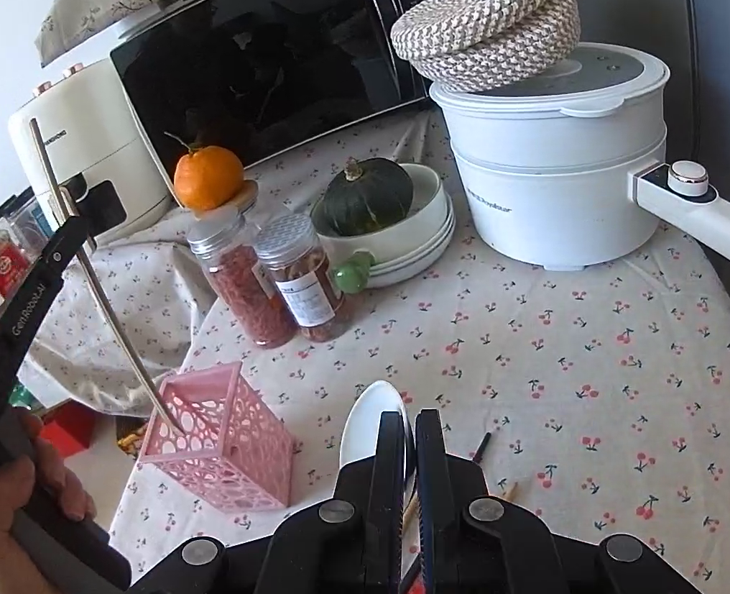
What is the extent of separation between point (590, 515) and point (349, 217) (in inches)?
13.54

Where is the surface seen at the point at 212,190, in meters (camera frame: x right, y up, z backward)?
(-0.168, 0.115, -0.454)

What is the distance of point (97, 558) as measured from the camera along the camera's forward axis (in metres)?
0.164

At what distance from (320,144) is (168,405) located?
1.416 ft

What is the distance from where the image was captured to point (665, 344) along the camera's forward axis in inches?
11.78

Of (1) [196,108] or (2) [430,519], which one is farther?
(1) [196,108]

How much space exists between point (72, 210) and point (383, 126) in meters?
0.472

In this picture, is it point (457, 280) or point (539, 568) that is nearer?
point (539, 568)

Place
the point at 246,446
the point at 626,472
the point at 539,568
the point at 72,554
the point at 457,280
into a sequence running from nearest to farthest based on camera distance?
the point at 539,568 → the point at 72,554 → the point at 626,472 → the point at 246,446 → the point at 457,280

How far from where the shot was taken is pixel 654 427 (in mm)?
254

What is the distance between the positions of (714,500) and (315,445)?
306 millimetres

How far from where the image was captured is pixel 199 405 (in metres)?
0.334

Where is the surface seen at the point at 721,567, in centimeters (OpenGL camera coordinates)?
(20.7, -16.2, -16.1)

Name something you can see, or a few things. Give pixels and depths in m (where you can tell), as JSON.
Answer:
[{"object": "pink basket", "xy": [226, 442], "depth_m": 0.259}, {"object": "white spoon", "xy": [363, 431]}]

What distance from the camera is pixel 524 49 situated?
28.5 cm

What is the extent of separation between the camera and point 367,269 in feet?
1.352

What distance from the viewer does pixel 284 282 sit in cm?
39.4

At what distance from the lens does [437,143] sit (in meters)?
0.640
